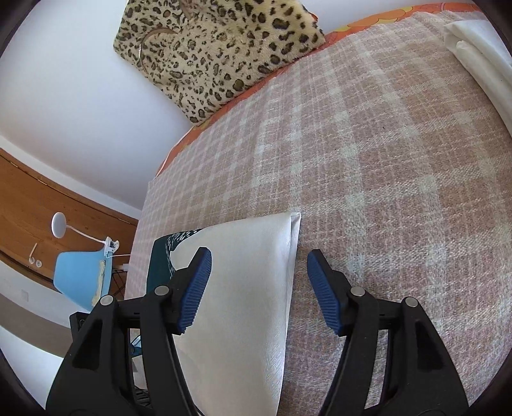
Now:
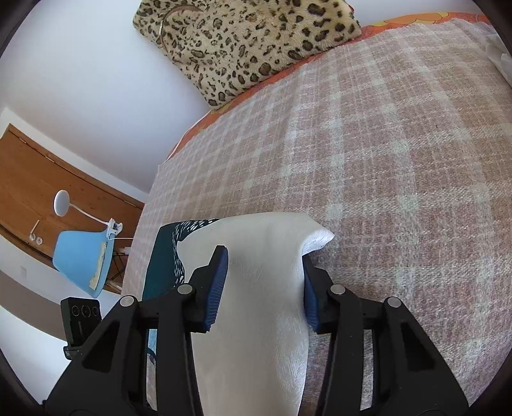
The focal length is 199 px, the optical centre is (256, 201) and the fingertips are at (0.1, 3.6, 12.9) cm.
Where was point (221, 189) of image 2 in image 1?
[204, 202]
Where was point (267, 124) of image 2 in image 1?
[241, 139]
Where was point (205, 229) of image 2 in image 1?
[191, 238]
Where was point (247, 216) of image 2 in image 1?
[227, 224]
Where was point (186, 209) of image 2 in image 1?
[176, 222]
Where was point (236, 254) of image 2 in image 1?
[219, 258]
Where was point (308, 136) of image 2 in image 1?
[273, 149]
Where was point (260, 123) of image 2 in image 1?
[235, 138]
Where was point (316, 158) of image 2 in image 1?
[279, 169]
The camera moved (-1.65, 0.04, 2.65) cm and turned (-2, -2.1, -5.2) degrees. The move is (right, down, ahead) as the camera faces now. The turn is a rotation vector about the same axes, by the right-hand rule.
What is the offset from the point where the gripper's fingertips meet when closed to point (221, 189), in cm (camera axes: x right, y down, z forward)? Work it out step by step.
Same point in image 1: (204, 202)
Lens distortion: small
Corrected for the turn = (204, 202) rotated by (2, 2.1, 5.2) degrees = (212, 191)
Disparity in x = 212 - 221 = -9 px, too small to triangulate
Depth ≈ 23.1 cm
Right of the camera = (x - centre x) × depth / focal length = (221 - 256) × 23.1 / 199 = -4.1 cm
Down from the camera = (y - centre y) × depth / focal length = (189 - 201) × 23.1 / 199 = -1.4 cm
Offset = (right, down, depth) - fingertips = (-4.1, -1.4, 23.1) - (0.1, 3.6, 12.9) = (-4.2, -5.0, 10.2) cm
Would closing now pinch that exact spot? no
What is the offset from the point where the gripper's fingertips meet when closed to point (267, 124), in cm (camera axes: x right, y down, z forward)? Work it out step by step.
Same point in image 1: (241, 139)
Lens distortion: too large to triangulate
Depth ≈ 22.1 cm
Right of the camera ≈ 1.3 cm
Down from the camera ≈ -9.1 cm
Offset = (right, down, depth) - fingertips = (1.3, -9.1, 22.1) - (0.1, 3.6, 12.9) = (1.2, -12.7, 9.2) cm
Would closing now pinch that exact spot? no
